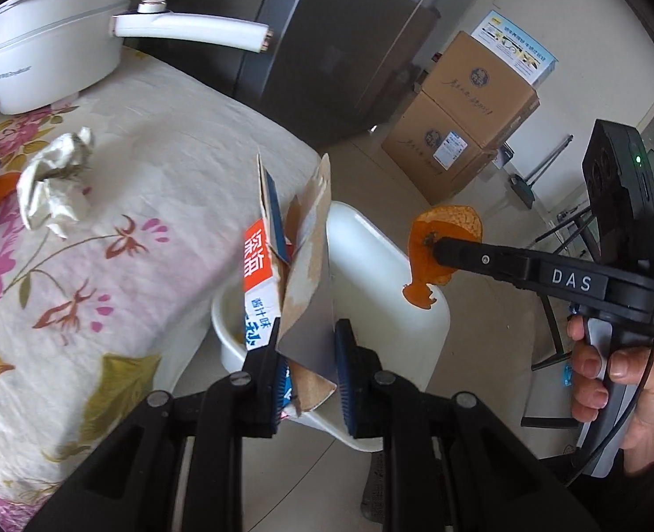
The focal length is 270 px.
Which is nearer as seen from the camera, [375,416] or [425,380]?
[375,416]

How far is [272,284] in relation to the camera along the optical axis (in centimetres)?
13.2

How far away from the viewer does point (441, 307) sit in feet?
1.074

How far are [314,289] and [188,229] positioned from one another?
0.117m

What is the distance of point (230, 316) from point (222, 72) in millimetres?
458

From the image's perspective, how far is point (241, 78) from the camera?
38.1 cm

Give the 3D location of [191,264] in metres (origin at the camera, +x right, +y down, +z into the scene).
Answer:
(-0.089, -0.001, 0.164)

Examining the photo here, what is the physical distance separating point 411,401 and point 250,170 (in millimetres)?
222

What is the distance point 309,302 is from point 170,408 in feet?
0.220

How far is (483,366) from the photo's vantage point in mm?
695

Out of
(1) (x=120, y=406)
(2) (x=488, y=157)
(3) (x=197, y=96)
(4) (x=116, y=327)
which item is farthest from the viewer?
(2) (x=488, y=157)

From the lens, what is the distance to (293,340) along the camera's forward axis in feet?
0.328

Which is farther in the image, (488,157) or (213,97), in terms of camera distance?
(488,157)

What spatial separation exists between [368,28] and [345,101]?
0.239 m

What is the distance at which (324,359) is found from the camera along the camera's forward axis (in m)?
0.107

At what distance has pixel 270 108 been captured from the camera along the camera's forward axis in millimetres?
426

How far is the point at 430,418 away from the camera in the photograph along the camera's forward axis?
66 mm

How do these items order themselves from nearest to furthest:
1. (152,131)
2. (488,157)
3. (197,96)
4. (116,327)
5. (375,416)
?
(375,416)
(116,327)
(152,131)
(197,96)
(488,157)

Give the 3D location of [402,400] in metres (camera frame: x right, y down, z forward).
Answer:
(0.022, 0.038, 0.068)

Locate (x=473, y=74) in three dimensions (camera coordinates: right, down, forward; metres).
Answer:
(0.493, -0.616, 0.624)

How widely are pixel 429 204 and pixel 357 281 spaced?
708 millimetres

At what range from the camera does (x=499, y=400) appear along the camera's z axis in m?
0.665

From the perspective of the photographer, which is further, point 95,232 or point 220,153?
point 220,153
